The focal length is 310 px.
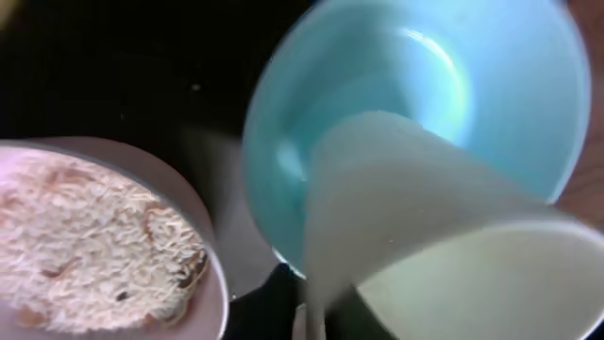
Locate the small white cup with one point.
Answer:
(444, 235)

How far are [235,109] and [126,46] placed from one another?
0.047 m

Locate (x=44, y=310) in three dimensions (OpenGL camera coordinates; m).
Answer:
(-0.116, -0.062, -0.135)

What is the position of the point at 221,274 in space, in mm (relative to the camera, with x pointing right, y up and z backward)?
(-29, -37, -108)

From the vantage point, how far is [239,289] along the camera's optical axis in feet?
0.547

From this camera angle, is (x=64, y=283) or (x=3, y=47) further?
(x=64, y=283)

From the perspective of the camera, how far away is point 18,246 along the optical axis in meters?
0.125

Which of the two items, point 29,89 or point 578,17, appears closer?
point 29,89

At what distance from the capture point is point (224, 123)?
13.3 centimetres

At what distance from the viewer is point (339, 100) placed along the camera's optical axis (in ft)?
0.439

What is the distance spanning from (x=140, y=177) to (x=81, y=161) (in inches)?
1.39

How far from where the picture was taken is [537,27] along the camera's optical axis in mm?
99

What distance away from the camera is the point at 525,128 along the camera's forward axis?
0.399ft

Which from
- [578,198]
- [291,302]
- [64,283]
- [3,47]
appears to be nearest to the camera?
[291,302]

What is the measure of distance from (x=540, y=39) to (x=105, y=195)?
171 mm

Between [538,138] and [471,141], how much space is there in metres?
0.028

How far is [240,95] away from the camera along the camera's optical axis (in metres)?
0.130

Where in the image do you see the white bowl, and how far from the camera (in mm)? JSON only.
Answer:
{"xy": [86, 235], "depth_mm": 128}

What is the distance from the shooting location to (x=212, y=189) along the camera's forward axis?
0.144m
